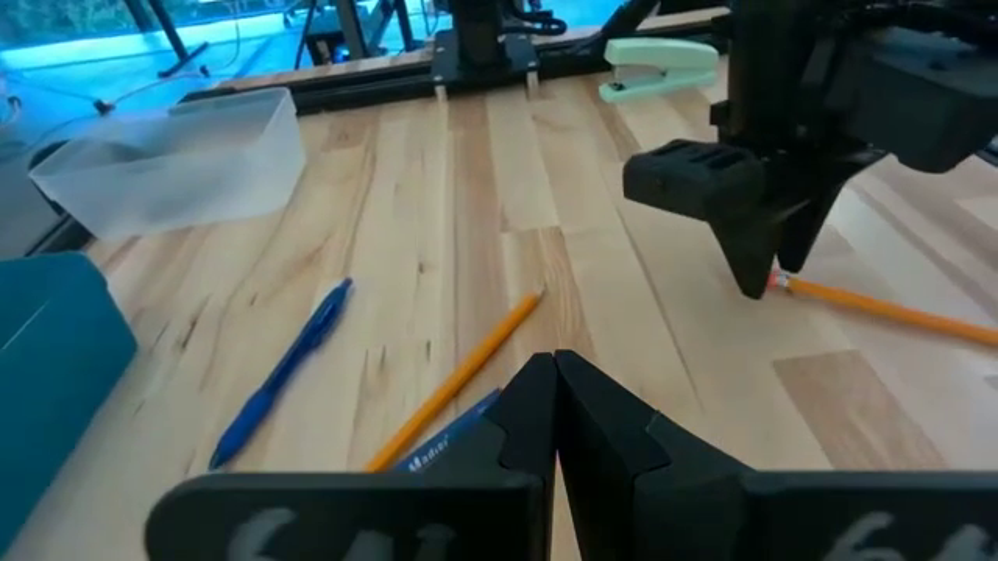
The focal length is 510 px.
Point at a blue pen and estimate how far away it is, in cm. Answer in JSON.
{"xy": [237, 435], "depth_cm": 25.5}
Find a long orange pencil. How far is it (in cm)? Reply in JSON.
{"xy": [470, 366], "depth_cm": 27.4}
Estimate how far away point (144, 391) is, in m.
0.292
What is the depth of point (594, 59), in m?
0.582
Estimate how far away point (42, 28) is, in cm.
368.3
